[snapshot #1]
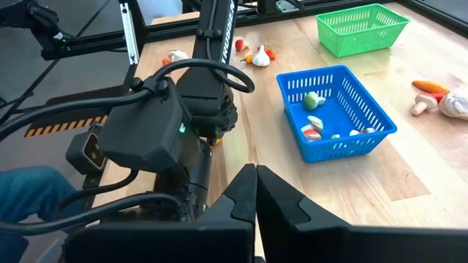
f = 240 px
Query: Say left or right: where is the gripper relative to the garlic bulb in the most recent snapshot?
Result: left
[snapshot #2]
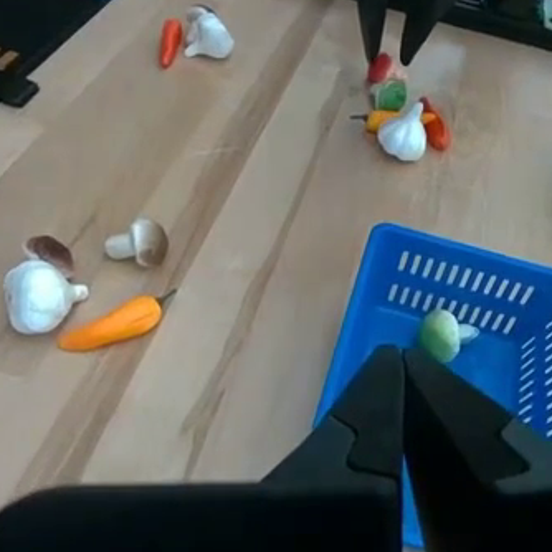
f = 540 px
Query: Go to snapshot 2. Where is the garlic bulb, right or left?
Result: right
